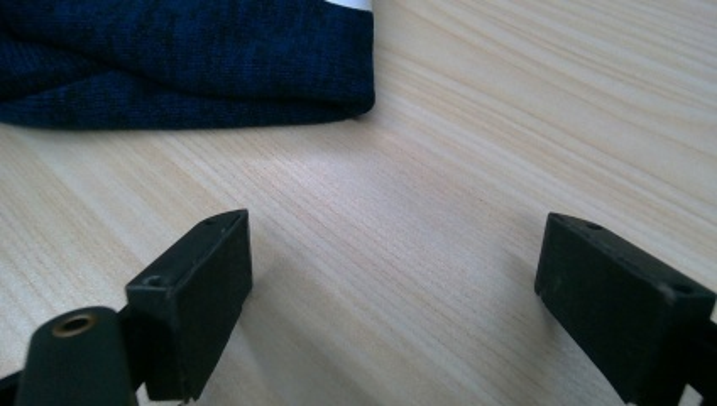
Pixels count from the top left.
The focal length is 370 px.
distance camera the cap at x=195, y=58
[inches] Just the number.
4.8

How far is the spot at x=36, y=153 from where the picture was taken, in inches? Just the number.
5.2

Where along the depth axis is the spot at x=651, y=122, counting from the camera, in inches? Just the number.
5.3

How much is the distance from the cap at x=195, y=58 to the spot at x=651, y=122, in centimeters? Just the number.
16.4

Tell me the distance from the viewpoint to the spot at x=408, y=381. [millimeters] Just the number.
96

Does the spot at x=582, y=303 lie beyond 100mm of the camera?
No.

